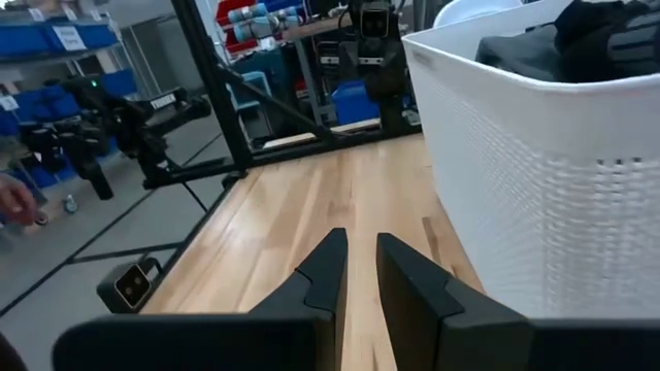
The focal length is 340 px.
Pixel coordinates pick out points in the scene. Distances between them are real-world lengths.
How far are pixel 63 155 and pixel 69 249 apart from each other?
2245 mm

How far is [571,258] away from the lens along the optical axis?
137mm

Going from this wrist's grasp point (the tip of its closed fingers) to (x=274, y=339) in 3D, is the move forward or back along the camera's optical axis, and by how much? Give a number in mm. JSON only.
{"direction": "back", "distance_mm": 75}

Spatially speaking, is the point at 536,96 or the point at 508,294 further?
the point at 508,294

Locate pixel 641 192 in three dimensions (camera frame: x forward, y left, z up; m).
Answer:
(0.113, -0.106, -0.002)

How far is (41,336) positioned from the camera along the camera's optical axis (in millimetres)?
1568

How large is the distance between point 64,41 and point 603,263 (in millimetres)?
4326

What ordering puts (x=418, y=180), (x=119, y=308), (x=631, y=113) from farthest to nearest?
(x=418, y=180) > (x=119, y=308) > (x=631, y=113)

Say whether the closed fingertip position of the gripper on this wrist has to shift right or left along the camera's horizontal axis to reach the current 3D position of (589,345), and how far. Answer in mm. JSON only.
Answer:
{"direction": "right", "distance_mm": 17}

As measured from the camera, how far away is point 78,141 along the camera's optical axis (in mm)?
651

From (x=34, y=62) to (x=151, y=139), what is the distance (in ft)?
11.487

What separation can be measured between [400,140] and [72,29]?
158.84 inches

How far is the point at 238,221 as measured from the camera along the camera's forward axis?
56.1cm

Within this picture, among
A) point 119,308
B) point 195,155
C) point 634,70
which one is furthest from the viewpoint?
point 195,155

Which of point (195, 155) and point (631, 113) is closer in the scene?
point (631, 113)

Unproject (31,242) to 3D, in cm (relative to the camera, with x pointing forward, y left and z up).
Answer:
(268.5, 244.2, -44.8)

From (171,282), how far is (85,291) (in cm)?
185.1

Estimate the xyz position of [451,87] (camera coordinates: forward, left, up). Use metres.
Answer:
(0.231, -0.083, 0.070)

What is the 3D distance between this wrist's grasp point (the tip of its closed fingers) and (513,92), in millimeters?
88

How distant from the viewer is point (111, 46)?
3922 millimetres

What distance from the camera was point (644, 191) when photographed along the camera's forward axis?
11.2 cm

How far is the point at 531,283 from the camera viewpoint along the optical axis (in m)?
0.176

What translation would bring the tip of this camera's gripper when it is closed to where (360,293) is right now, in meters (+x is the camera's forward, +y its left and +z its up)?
(0.238, -0.020, -0.092)

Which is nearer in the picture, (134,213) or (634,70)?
(634,70)

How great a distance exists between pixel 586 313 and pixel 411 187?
376 mm

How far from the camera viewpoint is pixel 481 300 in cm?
6.3

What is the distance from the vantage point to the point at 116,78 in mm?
3968
